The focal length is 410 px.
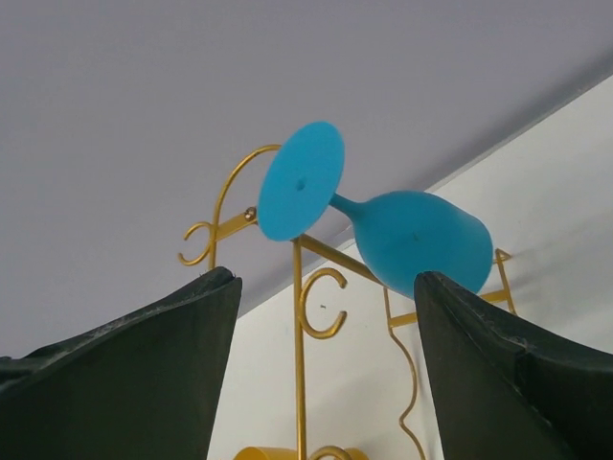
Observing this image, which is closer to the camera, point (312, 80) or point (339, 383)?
point (312, 80)

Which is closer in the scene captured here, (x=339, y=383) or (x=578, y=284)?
(x=578, y=284)

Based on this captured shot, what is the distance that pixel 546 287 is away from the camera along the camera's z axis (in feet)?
1.42

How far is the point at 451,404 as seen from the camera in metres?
0.10

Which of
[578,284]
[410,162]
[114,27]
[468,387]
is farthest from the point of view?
[410,162]

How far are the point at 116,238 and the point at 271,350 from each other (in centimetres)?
30.3

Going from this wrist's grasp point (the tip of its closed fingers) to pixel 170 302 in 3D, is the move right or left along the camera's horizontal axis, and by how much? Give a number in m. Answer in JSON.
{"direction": "left", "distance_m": 0.043}

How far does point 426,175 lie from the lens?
0.59 metres

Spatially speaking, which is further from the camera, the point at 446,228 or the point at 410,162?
the point at 410,162

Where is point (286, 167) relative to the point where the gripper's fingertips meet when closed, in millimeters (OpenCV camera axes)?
(-19, -57, 109)

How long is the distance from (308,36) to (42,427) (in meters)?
0.41

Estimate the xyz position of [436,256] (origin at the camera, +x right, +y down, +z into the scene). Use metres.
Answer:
(0.091, 0.018, 0.284)

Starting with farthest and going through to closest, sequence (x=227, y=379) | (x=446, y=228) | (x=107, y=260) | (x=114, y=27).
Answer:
(x=227, y=379) → (x=107, y=260) → (x=114, y=27) → (x=446, y=228)

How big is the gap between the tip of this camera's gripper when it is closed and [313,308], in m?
0.54

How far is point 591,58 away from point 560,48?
0.170 feet

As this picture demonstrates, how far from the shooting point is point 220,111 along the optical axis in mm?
460

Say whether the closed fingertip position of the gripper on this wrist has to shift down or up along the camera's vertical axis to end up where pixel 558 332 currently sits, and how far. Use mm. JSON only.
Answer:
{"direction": "down", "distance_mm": 88}

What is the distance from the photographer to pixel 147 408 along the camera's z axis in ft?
0.26

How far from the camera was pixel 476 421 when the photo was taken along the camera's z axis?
87 millimetres

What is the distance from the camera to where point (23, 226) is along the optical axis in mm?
558

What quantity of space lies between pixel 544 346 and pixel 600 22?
0.52 meters

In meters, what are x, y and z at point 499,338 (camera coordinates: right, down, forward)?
(0.039, 0.022, 0.081)

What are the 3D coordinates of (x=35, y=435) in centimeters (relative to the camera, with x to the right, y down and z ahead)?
(-3.5, 2.7, 5.6)

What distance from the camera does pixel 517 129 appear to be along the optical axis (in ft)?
1.74

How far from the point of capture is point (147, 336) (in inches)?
3.42

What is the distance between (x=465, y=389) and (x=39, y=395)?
0.08m
